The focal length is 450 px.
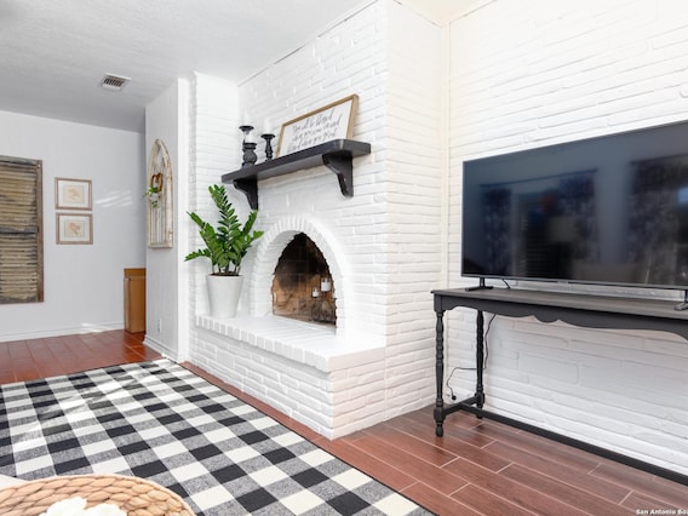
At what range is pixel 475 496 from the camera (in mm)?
1767

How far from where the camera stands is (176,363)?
380 centimetres

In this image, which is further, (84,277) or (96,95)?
(84,277)

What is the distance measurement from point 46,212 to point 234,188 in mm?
2657

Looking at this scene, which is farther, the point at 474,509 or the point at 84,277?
the point at 84,277

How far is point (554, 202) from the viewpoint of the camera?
2.02 meters

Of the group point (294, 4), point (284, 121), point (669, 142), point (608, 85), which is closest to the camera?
point (669, 142)

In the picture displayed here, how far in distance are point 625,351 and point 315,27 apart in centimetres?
265

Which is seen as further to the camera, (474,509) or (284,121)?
(284,121)

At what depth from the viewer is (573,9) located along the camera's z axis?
2.21 meters

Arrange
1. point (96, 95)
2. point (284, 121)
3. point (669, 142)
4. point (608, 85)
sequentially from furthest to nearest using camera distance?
point (96, 95) → point (284, 121) → point (608, 85) → point (669, 142)

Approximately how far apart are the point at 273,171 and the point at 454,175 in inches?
51.5

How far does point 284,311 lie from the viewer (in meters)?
3.83

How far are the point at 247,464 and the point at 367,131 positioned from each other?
1.91 meters

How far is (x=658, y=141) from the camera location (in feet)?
5.57

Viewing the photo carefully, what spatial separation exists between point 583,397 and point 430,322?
947 millimetres

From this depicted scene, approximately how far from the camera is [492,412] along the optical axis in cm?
252

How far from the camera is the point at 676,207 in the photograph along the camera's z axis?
1643 millimetres

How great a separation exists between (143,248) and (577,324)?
17.4 feet

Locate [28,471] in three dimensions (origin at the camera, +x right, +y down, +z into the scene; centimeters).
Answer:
(-138, 94, 198)

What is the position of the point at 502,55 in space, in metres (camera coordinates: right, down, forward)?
(0.90, -1.16, 2.53)

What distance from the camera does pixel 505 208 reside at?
2215mm

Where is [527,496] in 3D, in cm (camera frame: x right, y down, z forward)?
(73, 95, 176)
